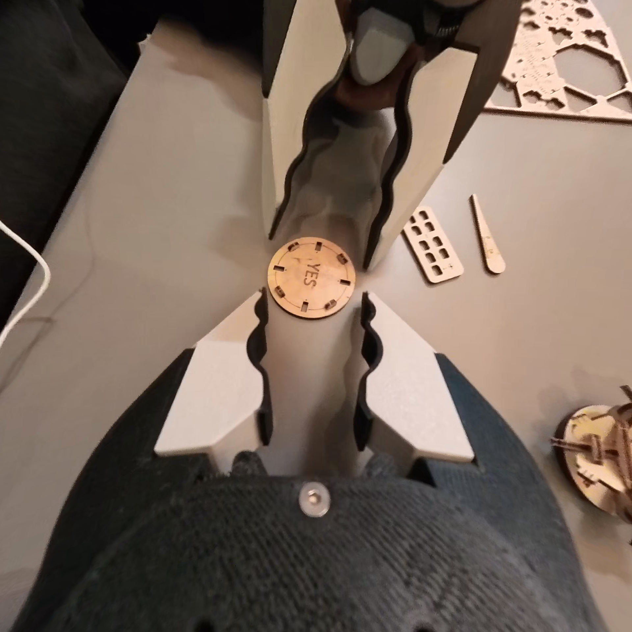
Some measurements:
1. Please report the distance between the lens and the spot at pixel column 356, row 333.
about 6.1 inches
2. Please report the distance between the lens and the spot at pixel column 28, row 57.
about 5.7 inches
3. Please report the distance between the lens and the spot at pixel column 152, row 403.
about 2.9 inches
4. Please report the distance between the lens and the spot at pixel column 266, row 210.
about 5.8 inches
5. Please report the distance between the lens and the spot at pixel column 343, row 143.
about 7.6 inches
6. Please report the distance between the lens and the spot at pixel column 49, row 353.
about 5.6 inches
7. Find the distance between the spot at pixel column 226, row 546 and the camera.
about 1.7 inches
